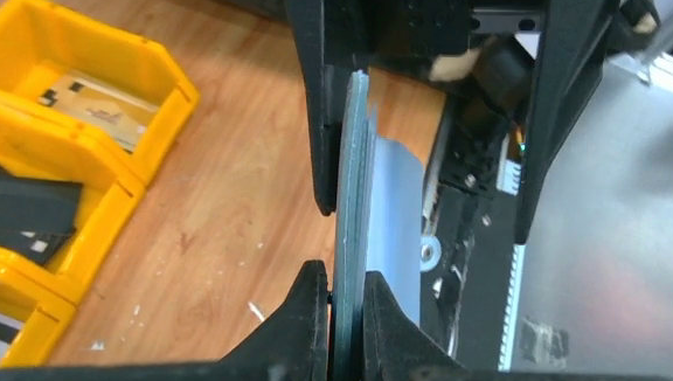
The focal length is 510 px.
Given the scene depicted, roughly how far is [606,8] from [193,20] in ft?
1.824

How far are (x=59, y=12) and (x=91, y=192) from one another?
170 millimetres

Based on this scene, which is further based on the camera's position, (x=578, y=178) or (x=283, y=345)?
(x=578, y=178)

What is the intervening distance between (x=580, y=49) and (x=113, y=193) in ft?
1.315

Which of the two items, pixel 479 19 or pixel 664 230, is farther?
pixel 664 230

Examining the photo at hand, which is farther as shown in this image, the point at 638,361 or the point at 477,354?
the point at 638,361

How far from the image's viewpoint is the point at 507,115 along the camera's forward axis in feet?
1.813

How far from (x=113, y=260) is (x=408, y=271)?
35.3 centimetres

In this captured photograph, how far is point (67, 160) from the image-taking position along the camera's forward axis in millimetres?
444

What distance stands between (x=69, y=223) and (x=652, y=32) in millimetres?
569

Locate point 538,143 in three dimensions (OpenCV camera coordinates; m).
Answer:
(0.056, -0.013, 0.138)

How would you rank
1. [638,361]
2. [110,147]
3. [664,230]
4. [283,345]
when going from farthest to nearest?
[664,230] > [638,361] > [110,147] > [283,345]

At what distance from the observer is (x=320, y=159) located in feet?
0.519

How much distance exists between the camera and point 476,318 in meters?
0.509

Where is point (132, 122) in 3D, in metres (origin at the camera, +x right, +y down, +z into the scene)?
(-0.206, -0.069, 0.519)

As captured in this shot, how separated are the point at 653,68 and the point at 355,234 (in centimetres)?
89.0

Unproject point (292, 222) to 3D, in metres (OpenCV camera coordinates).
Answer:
(-0.044, 0.033, 0.516)

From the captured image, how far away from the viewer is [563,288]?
55.4cm

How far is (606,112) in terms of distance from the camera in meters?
0.726

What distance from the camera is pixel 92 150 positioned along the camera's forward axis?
42.2 centimetres

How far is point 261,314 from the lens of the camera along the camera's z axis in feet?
1.515

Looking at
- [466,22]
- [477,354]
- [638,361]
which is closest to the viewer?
[466,22]

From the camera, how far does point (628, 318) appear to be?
21.86 inches
